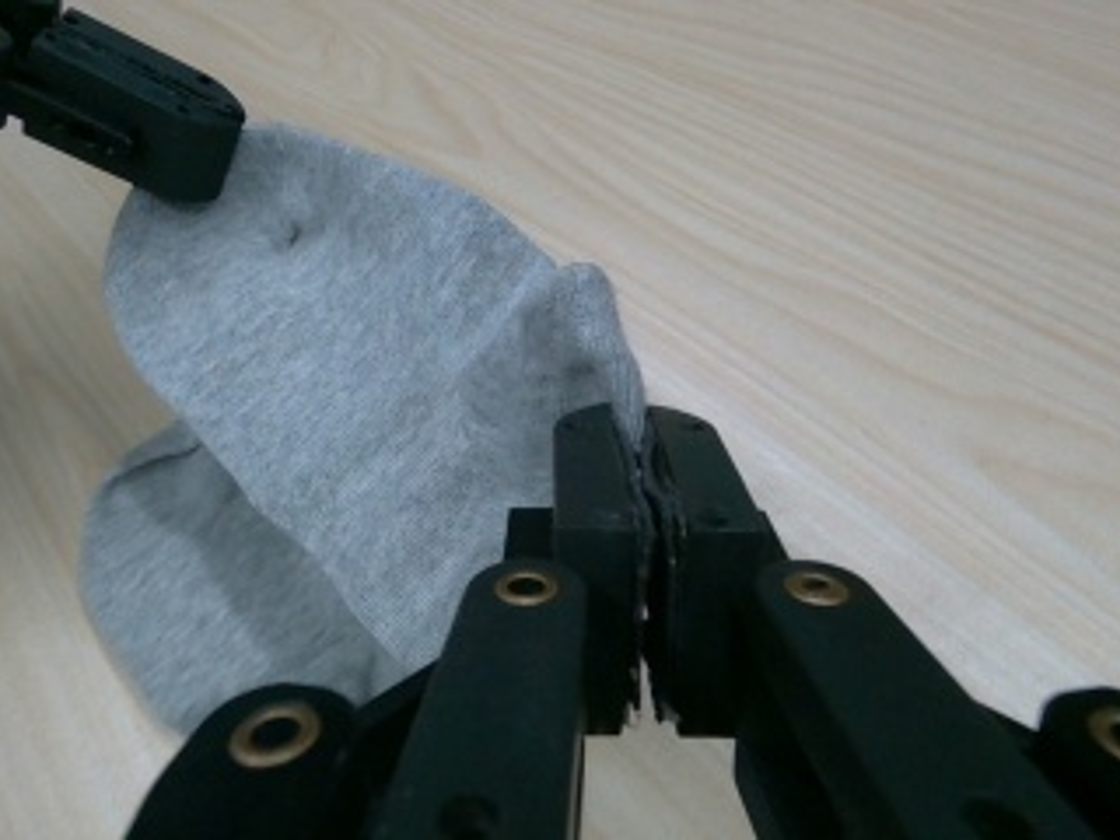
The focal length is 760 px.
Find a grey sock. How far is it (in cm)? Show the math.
Position in the image: (358, 334)
Endpoints: (233, 475), (495, 213)
Size in the image = √((495 - 233)² + (475 - 213)²) = 371 px
Physical size ≈ 7.7 cm
Distance from the camera = focal length × physical size / size in the image = 760 × 7.7 / 371 = 15.8 cm
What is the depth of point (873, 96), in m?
0.289
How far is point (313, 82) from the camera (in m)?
0.327
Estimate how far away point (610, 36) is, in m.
0.326
